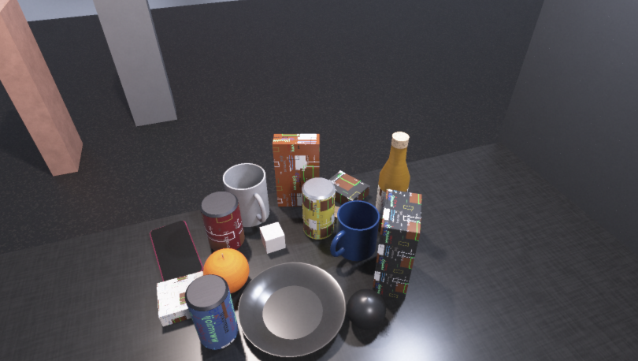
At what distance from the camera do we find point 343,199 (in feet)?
3.035

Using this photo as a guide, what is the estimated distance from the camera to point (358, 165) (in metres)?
2.325

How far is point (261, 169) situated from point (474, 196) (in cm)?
50.3

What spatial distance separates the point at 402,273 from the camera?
0.697 m

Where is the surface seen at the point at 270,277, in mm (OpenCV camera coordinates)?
(-91, 184, 762)

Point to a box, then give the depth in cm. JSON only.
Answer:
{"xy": [348, 187], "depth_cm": 93.9}

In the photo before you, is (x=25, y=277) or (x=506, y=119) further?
(x=506, y=119)

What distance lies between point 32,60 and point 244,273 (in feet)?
6.334

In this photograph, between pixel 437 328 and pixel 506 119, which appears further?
pixel 506 119

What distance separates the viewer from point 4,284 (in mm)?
770

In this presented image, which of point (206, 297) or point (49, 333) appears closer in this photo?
point (206, 297)

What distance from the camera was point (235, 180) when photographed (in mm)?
895

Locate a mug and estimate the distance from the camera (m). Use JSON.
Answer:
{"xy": [250, 195], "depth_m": 0.830}

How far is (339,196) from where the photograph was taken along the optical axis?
36.70 inches

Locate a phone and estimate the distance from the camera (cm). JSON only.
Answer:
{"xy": [175, 251], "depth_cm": 82.2}

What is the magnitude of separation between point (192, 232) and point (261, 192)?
0.581 feet

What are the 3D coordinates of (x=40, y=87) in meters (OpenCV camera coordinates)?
(-1.377, -0.461, 2.002)

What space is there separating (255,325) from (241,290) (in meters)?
0.089

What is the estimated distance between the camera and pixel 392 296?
0.744m

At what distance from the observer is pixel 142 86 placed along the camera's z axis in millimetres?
2499
